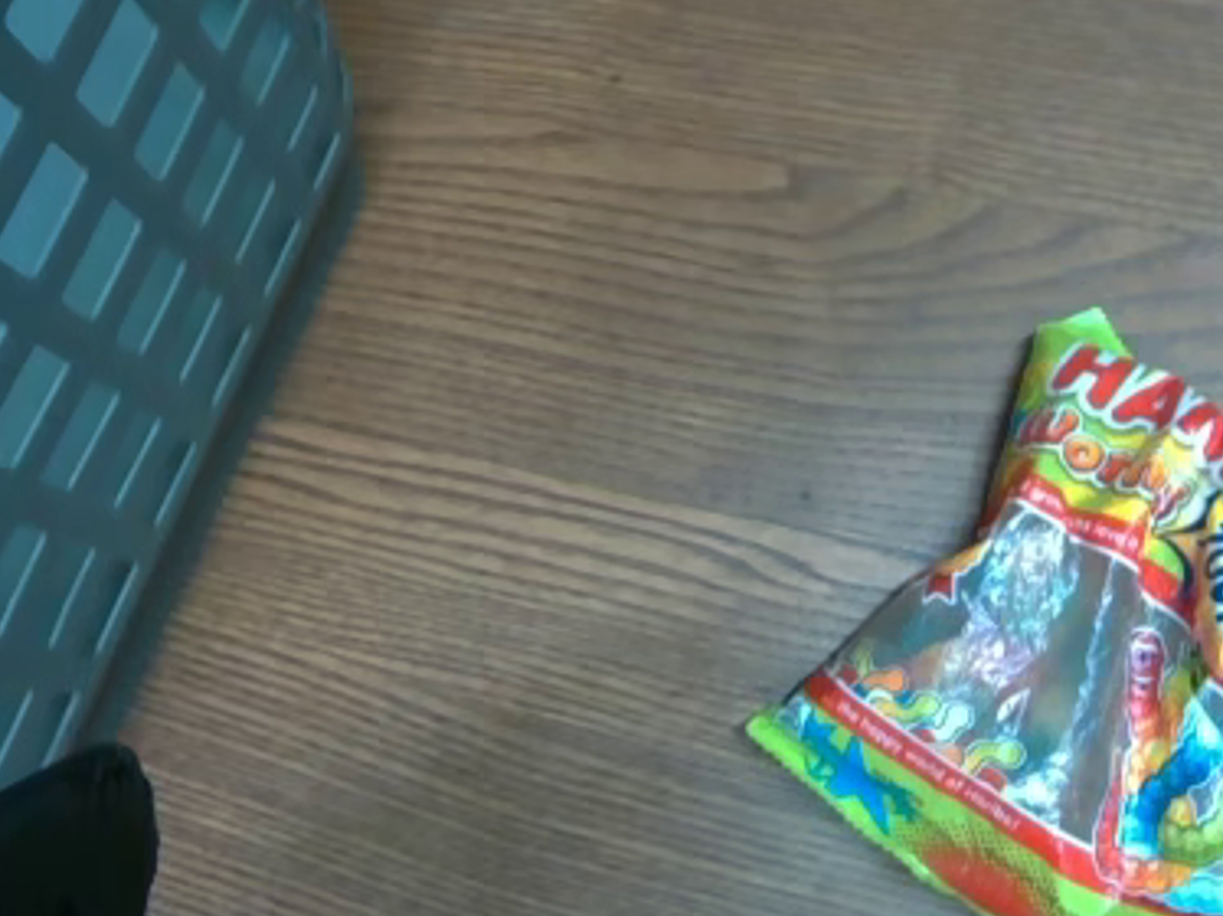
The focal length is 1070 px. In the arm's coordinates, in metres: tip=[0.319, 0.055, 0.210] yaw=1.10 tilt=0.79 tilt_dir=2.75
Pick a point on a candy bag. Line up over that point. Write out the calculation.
Candy bag: pixel (1031, 727)
Spot straight below the gripper: (752, 805)
Offset right in the image ≈ 0.071 m
Offset up in the image ≈ 0.019 m
Image right, in the arm's axes = (cos(yaw), sin(yaw)) = (cos(1.10), sin(1.10)) = (0.454, 0.891)
Image up, in the arm's axes = (-sin(yaw), cos(yaw)) = (-0.891, 0.454)
Move = offset right × image right + offset up × image up = 0.071 × (0.454, 0.891) + 0.019 × (-0.891, 0.454) = (0.015, 0.072) m
New position = tip + move = (0.319, 0.055) + (0.015, 0.072) = (0.334, 0.127) m
Distance to move = √(0.015² + 0.072²) = 0.074 m
Lined up before the move (within 0.02 m)? 0.074 ≥ 0.02, so no
